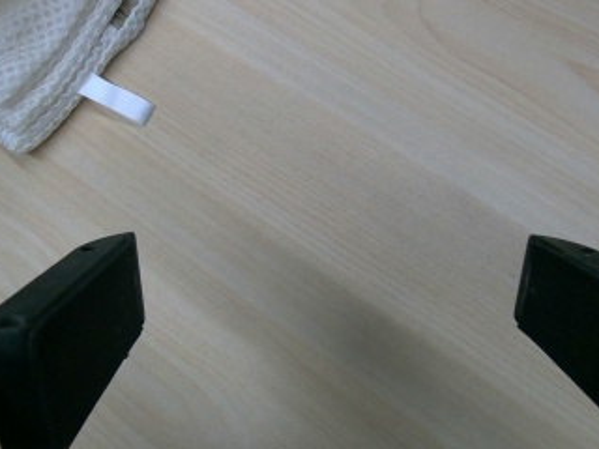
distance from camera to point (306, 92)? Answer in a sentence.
The distance from the camera to point (306, 92) is 17.0 cm.
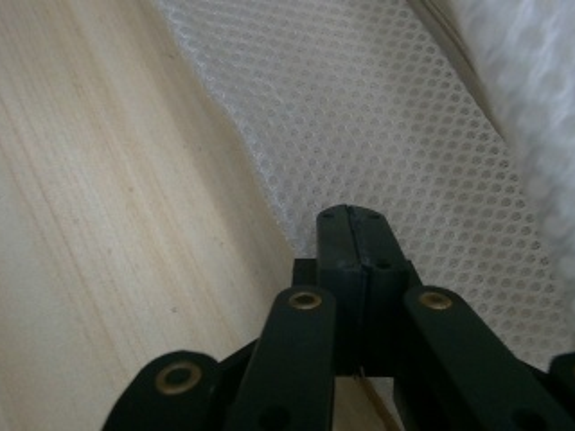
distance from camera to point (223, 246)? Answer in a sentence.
The distance from the camera to point (223, 246) is 11.0 cm.
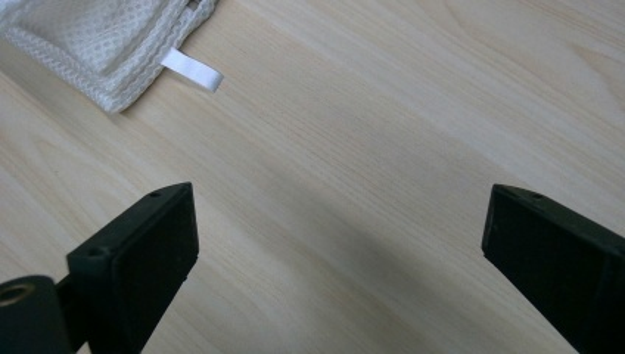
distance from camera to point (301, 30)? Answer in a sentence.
The distance from the camera to point (301, 30) is 16.7 cm.
